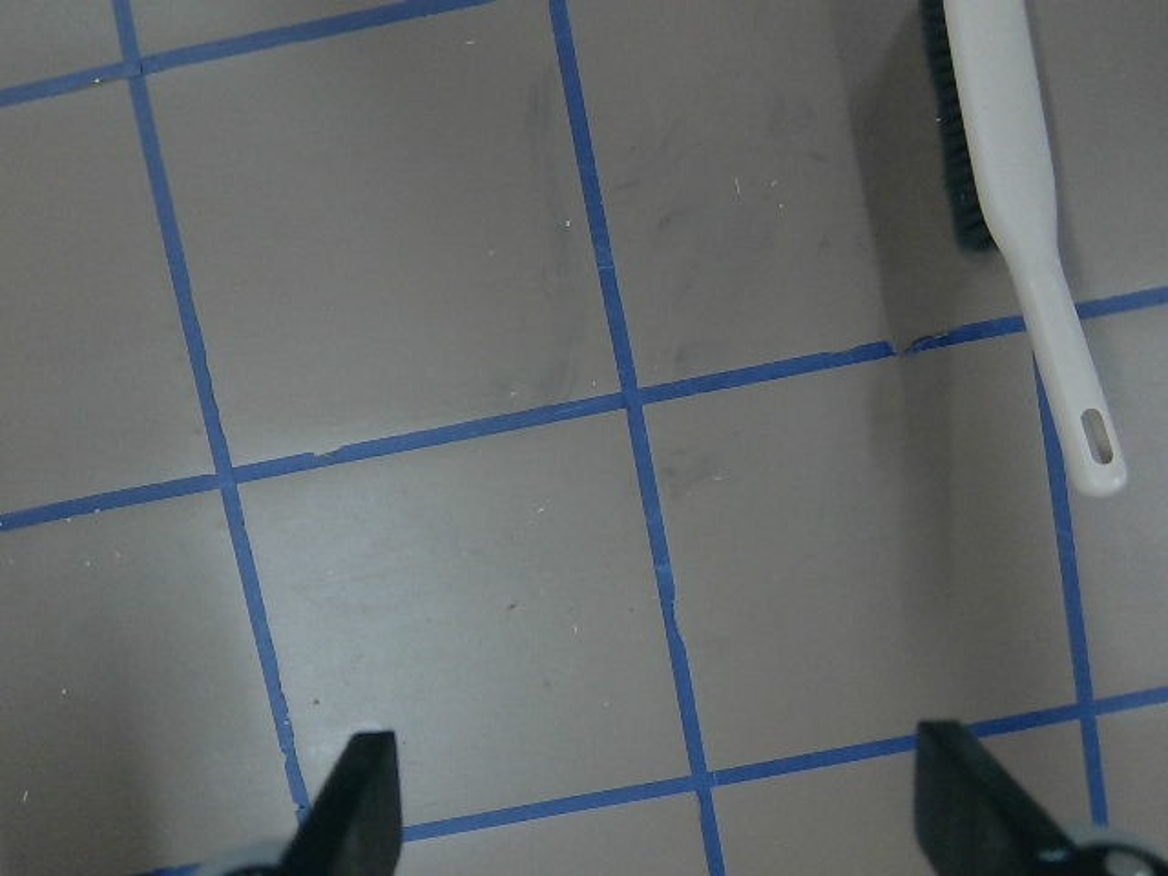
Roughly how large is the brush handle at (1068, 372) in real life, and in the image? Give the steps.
Actual size ~ 12.1 cm
Edge pixels: (1035, 262), (1105, 494)
Apparent size = sqrt((1105 - 1035)**2 + (494 - 262)**2) = 242 px
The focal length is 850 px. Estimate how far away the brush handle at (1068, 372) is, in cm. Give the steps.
Depth = focal length * actual size / apparent size = 850 * 12.1 / 242 = 42.5 cm
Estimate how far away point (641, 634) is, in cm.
50.8
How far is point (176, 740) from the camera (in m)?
0.52
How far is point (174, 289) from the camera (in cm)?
48.6
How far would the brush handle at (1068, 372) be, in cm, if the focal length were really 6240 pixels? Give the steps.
Depth = focal length * actual size / apparent size = 6240 * 12.1 / 242 = 312.0 cm
